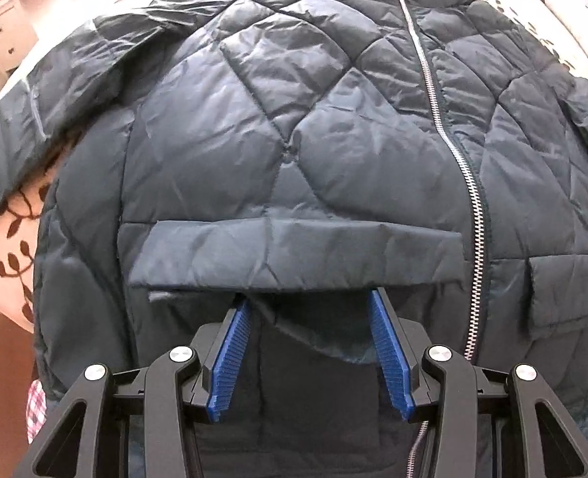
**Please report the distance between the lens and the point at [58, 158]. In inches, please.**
7.5 in

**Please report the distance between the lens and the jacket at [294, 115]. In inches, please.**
6.6 in

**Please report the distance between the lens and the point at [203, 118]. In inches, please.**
6.3 in

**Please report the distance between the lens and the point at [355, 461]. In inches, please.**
6.5 in

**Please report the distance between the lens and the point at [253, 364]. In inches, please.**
5.9 in

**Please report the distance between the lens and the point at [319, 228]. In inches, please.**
5.0 in

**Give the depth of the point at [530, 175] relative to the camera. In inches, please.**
6.5 in

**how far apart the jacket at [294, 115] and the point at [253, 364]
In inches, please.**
5.6 in

